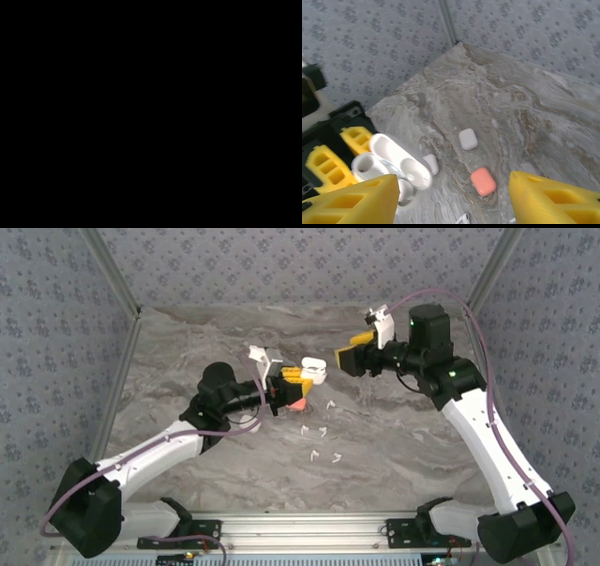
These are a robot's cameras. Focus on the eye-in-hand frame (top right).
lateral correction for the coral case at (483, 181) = right
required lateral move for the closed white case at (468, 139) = right
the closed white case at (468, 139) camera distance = 48.1 centimeters
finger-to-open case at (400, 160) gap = 6.5 centimeters
